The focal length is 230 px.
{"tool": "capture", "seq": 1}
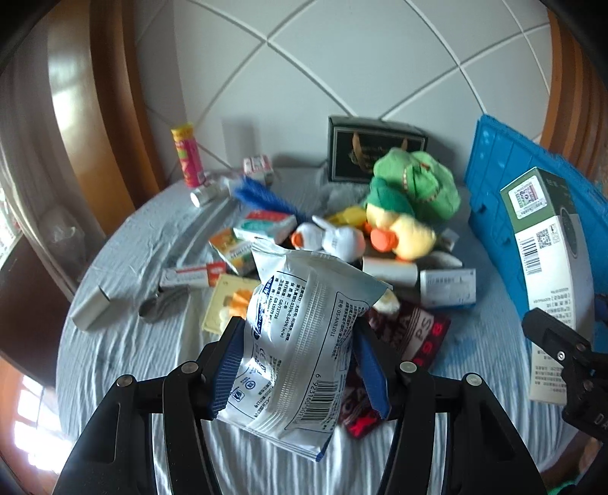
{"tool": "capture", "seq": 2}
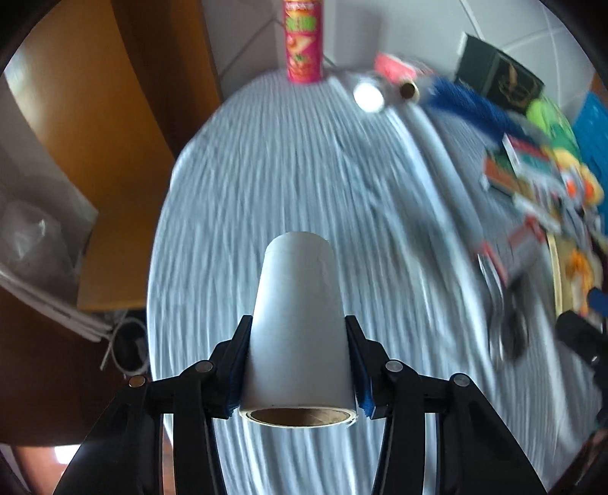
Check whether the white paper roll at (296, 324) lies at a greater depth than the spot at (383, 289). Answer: Nope
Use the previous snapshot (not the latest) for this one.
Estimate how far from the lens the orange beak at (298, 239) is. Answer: 37.5 cm
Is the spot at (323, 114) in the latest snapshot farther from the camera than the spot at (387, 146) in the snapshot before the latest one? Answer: Nope
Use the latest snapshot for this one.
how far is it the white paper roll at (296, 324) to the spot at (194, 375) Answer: 4.3 cm
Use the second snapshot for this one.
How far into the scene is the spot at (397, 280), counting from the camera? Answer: 17.0 cm
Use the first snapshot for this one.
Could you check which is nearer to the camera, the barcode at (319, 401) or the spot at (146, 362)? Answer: The barcode at (319, 401)
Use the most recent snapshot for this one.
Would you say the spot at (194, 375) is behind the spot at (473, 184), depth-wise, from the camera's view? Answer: Nope
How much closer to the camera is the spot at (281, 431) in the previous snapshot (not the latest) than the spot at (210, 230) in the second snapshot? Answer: 10.7 cm
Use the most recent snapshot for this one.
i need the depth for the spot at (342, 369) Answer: 8.1 cm
